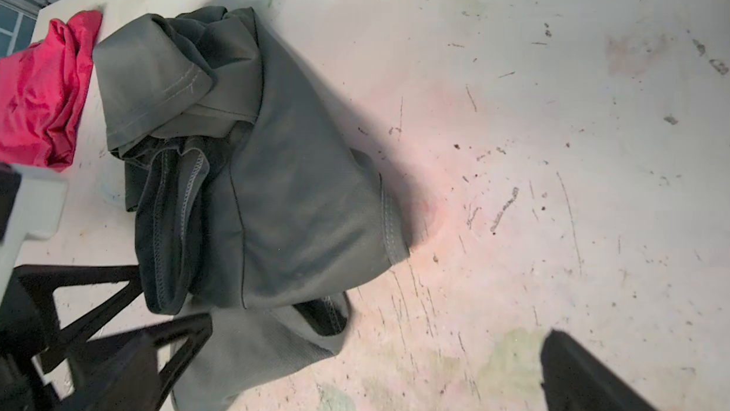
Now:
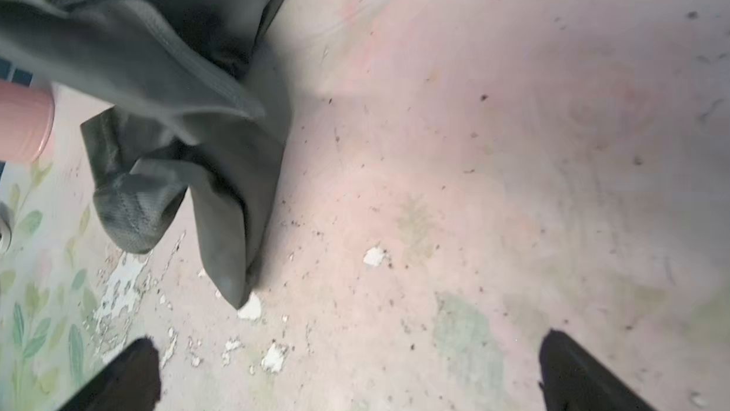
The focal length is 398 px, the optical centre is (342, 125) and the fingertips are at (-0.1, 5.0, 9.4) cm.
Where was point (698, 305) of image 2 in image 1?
[480, 366]
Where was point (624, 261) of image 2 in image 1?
[434, 338]
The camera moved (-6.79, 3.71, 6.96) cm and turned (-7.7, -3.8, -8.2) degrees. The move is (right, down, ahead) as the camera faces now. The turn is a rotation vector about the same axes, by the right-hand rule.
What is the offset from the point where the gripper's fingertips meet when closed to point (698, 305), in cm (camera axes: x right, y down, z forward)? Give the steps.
In image 1: (480, 366)
Lens distortion: small
With the camera's turn undone = (480, 366) rotated by (7.7, 3.8, 8.2) degrees = (468, 320)
Parallax in x = 468 - 698 = -230 px
Pixels from centre = 468 - 342 = 126 px
Depth = (focal length * move right - pixels from centre * move ahead) / parallax = (398 * (-6.79) - 126 * 6.96) / (-230) = (-2702.42 - 876.96) / (-230) = -3579.38 / (-230) = 15.6 cm
Right of the camera ~ 14.0 cm
Down from the camera ~ 6.6 cm
Offset = (right, down, depth) - fingertips = (14.0, 6.6, 15.6) - (-0.1, 5.0, 9.4) = (14.1, 1.6, 6.2) cm
Between the fingers? no
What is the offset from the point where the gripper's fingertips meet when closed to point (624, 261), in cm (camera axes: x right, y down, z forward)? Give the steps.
In image 1: (434, 338)
Lens distortion: small
With the camera's turn undone = (434, 338) rotated by (7.7, 3.8, 8.2) degrees = (429, 288)
Parallax in x = 429 - 624 = -195 px
Pixels from centre = 429 - 342 = 87 px
Depth = (focal length * move right - pixels from centre * move ahead) / parallax = (398 * (-6.79) - 87 * 6.96) / (-195) = (-2702.42 - 605.52) / (-195) = -3307.94 / (-195) = 17.0 cm
Right of the camera ~ 12.0 cm
Down from the camera ~ 5.4 cm
Offset = (right, down, depth) - fingertips = (12.0, 5.4, 17.0) - (-0.1, 5.0, 9.4) = (12.1, 0.4, 7.6) cm
Between the fingers? no
